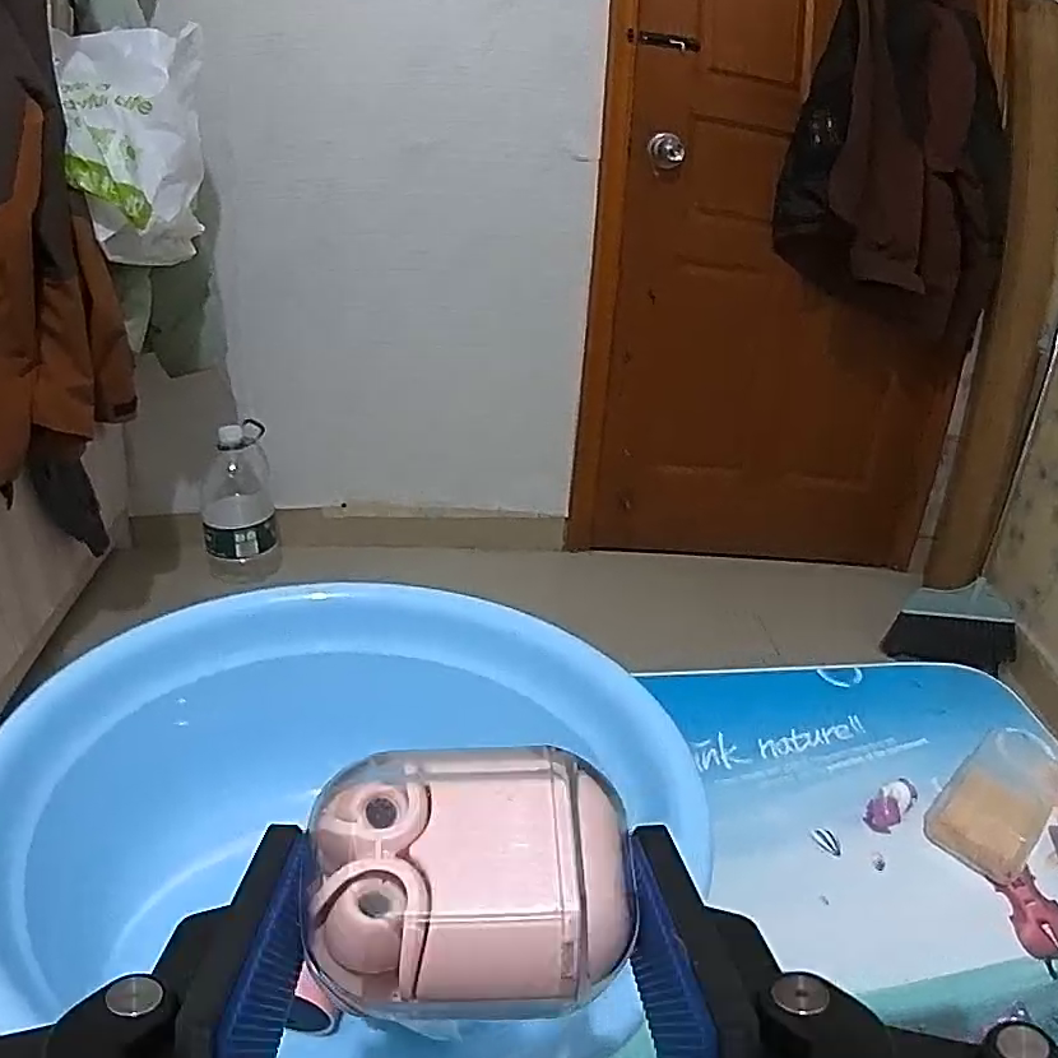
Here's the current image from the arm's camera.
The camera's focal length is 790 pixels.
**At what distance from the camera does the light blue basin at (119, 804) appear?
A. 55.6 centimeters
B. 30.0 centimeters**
B

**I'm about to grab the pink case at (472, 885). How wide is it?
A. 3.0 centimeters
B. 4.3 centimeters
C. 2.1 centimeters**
B

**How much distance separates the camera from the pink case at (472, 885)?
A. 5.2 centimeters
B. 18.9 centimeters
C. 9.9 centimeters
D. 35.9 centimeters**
C

